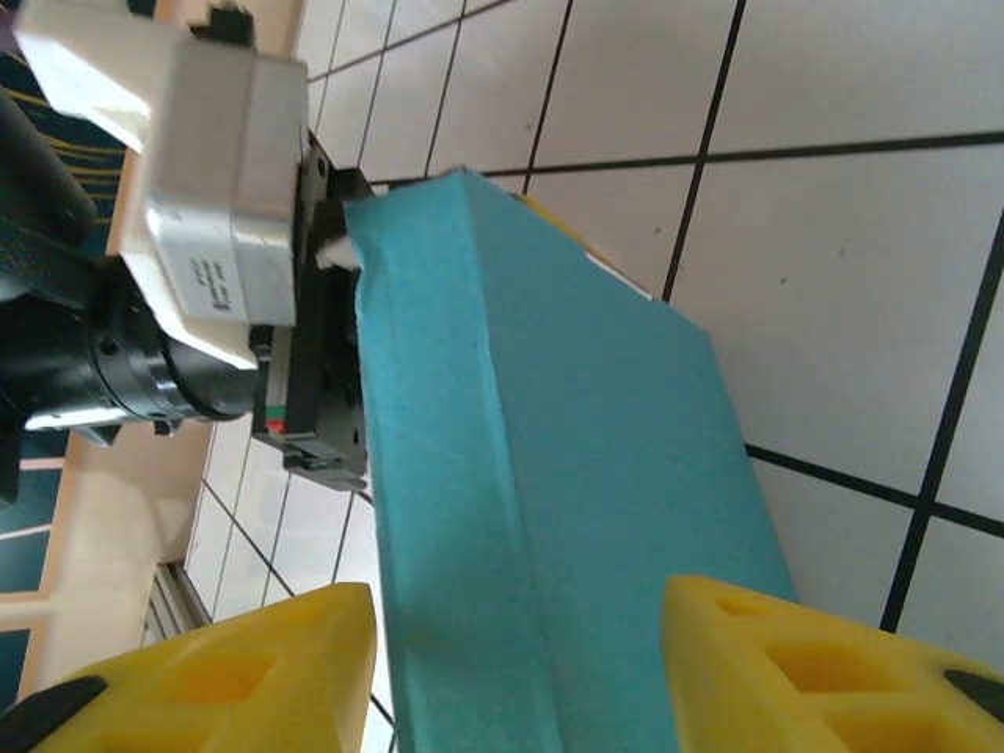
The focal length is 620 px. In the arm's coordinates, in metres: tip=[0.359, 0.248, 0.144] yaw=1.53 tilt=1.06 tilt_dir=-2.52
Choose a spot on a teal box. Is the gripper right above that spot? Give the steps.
Teal box: at (542, 549)
Spot straight below the gripper: (515, 611)
Gap right in the picture ≈ 0.008 m
Gap up in the picture ≈ 0.008 m
Picture right, in the arm's axes = (cos(yaw), sin(yaw)) = (cos(1.53), sin(1.53)) = (0.041, 0.999)
Picture up, in the arm's axes = (-sin(yaw), cos(yaw)) = (-0.999, 0.041)
Move = gap right × picture right + gap up × picture up = 0.008 × (0.041, 0.999) + 0.008 × (-0.999, 0.041) = (-0.008, 0.008) m
Goal = tip + move = (0.359, 0.248) + (-0.008, 0.008) = (0.351, 0.256) m
Length of the move = √((-0.008)² + 0.008²) = 0.011 m
Lined up (within 0.02 m)? 0.011 < 0.02, so yes
